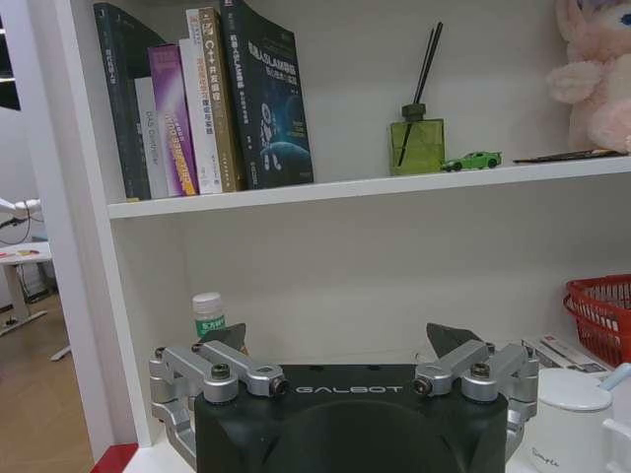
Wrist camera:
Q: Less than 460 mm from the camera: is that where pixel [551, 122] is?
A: no
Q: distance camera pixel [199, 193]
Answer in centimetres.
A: 55.1 cm
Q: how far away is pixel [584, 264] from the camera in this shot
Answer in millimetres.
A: 733 mm
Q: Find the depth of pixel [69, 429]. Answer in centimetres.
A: 189.2 cm
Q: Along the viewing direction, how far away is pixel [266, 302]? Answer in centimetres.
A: 75.1 cm
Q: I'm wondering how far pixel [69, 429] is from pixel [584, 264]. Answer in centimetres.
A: 224.7 cm
